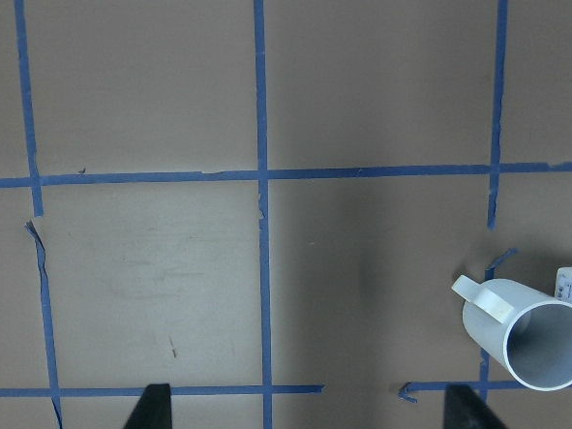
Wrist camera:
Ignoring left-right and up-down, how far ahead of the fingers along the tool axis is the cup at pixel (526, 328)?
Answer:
Roughly 31.1 cm.
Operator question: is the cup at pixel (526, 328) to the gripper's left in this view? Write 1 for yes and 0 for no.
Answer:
0
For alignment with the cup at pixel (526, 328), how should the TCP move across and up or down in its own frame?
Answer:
Right: 26.2 cm, then down: 7.7 cm.
